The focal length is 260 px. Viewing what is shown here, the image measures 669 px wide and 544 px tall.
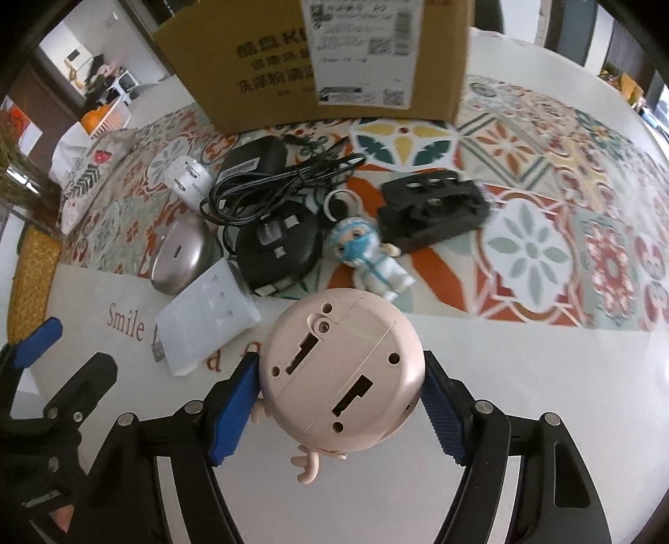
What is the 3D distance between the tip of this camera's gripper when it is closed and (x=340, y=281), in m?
0.047

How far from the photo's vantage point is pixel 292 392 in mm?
94

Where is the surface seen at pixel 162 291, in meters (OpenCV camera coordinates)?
(-0.129, 0.002, 0.158)

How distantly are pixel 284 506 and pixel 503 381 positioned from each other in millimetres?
156

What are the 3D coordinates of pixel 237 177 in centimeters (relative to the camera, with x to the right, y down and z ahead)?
(-6.7, -7.4, 15.2)

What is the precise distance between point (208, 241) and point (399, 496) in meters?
0.209

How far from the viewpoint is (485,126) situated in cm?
16.9

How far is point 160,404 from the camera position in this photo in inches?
6.04

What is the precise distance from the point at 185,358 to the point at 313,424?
0.344ft

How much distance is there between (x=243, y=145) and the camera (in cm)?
16.9

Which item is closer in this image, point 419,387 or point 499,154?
point 419,387

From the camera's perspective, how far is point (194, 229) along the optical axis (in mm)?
160

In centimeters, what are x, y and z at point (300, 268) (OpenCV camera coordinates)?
(-2.0, -1.1, 13.8)

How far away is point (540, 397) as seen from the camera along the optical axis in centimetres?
10.9

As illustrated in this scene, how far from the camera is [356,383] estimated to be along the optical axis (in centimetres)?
9.1

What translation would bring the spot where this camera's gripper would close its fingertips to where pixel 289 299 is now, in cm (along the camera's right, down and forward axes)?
(-3.1, -3.0, 2.7)

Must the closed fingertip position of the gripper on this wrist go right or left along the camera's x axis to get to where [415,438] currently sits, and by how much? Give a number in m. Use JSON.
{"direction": "right", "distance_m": 0.041}

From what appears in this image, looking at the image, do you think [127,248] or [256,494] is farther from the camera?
[127,248]

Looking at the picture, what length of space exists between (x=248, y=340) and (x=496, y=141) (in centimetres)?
24.9

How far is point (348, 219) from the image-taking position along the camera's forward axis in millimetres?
135

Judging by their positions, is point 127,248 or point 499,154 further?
point 127,248

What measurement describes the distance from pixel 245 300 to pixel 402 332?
9.5 centimetres

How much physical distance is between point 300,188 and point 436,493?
8.29 inches

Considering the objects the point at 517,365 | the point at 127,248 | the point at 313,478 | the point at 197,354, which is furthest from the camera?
the point at 127,248

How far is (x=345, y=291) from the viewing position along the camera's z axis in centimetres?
10.8

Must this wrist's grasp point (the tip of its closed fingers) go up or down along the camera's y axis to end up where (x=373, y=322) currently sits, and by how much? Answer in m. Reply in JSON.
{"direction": "up", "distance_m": 0.023}

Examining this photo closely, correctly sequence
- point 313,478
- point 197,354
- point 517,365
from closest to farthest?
point 313,478, point 517,365, point 197,354
